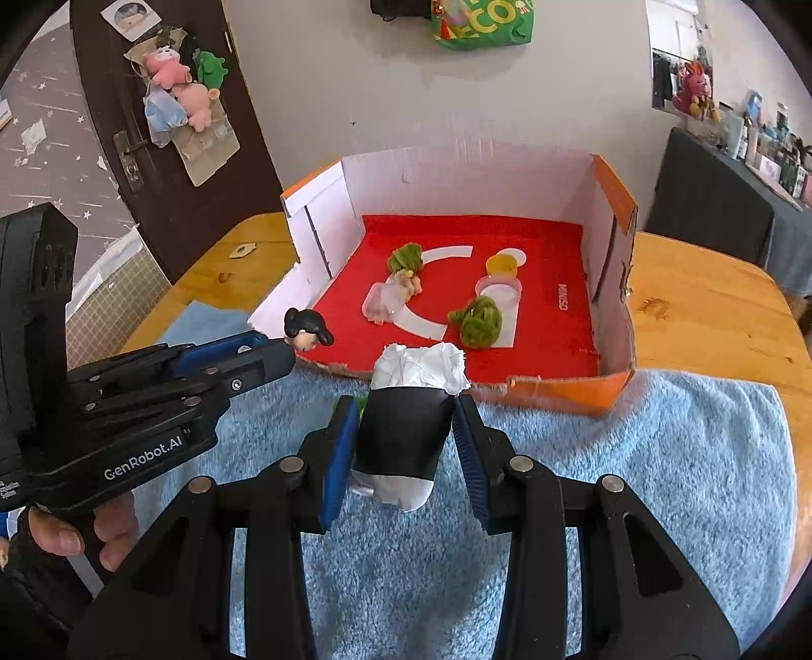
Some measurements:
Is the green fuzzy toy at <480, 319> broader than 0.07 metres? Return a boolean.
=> False
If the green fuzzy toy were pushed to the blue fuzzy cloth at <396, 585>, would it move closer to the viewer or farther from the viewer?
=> Closer.
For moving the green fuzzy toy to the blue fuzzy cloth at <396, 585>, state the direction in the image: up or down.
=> Down.
